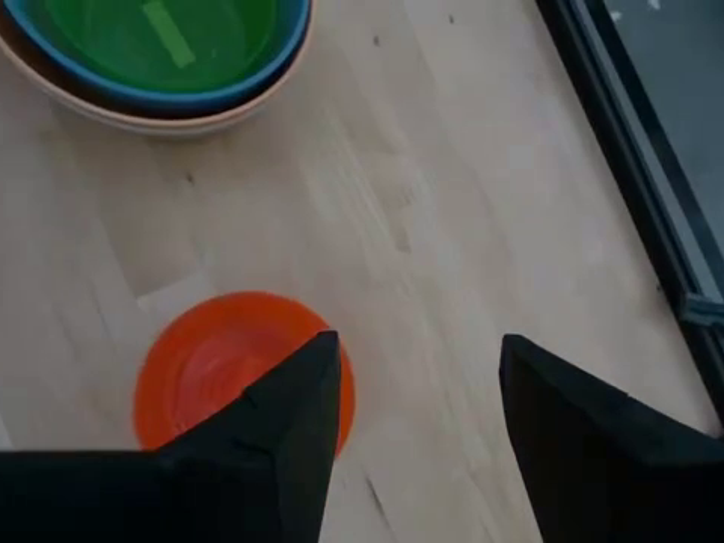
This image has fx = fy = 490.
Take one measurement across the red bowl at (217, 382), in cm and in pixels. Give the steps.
True size ≈ 10.3 cm
Edges: (134, 413), (286, 298)
Size in the image = √((286 − 134)² + (413 − 298)²) = 191 px
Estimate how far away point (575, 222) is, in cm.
40.9
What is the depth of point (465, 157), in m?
0.386
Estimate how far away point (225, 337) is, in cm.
29.7
